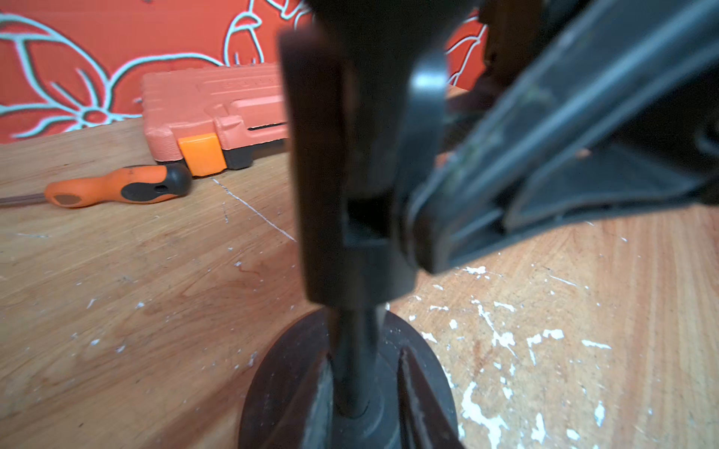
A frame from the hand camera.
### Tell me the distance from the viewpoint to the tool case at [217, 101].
approx. 29.2 centimeters

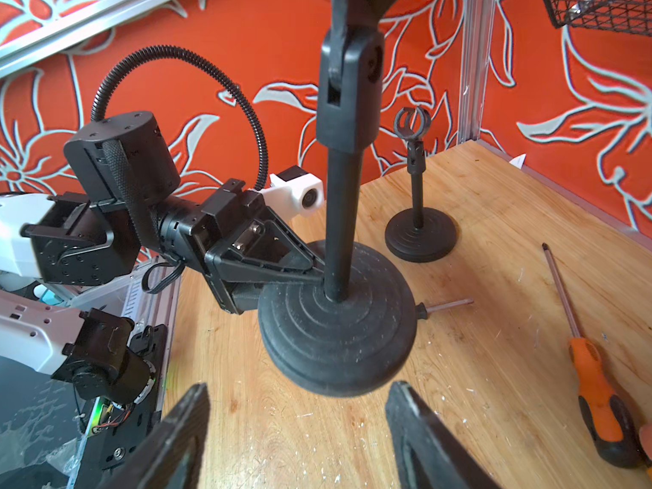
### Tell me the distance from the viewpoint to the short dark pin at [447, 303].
approx. 43.3 centimeters

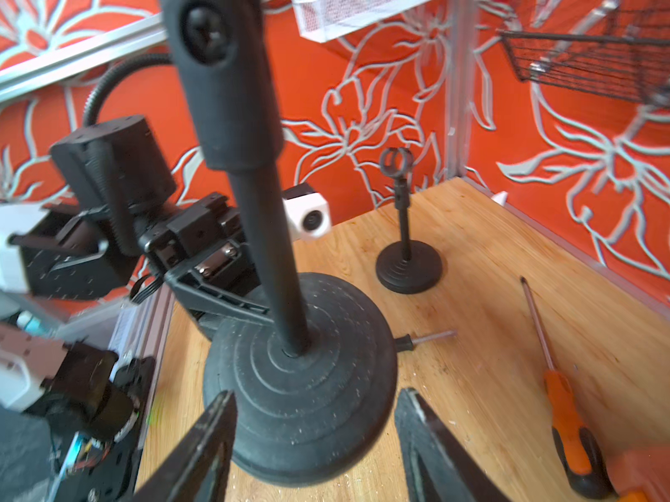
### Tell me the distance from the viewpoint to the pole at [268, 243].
approx. 8.9 centimeters

